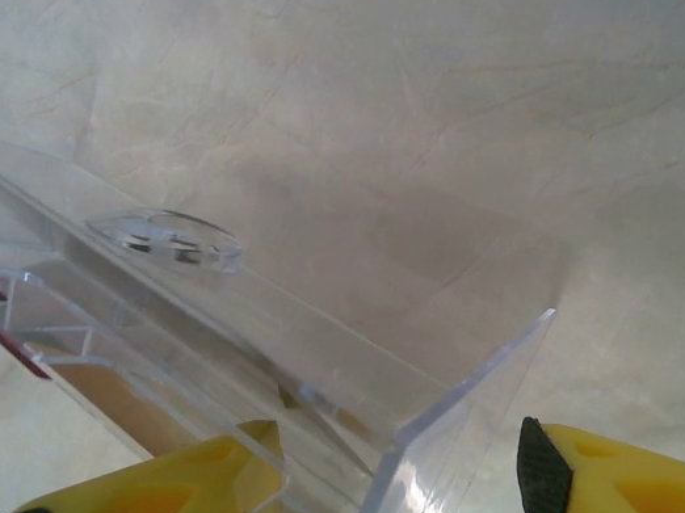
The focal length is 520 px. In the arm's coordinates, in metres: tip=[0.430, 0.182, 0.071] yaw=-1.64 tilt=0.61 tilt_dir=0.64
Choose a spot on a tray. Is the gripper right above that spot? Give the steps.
Tray: pixel (412, 389)
Spot straight below the gripper: (481, 382)
Error right in the picture ≈ -0.021 m
Error up in the picture ≈ -0.003 m
Picture right, in the arm's axes = (cos(yaw), sin(yaw)) = (cos(-1.64), sin(-1.64)) = (-0.069, -0.998)
Picture up, in the arm's axes = (-sin(yaw), cos(yaw)) = (0.998, -0.069)
Move = error right · picture right + error up · picture up = -0.021 · (-0.069, -0.998) + (-0.003) · (0.998, -0.069) = (-0.002, 0.021) m
Target = tip + move = (0.430, 0.182) + (-0.002, 0.021) = (0.428, 0.203) m
Length of the move = √((-0.002)² + 0.021²) = 0.021 m
Lined up (within 0.02 m)? 0.021 ≥ 0.02, so no
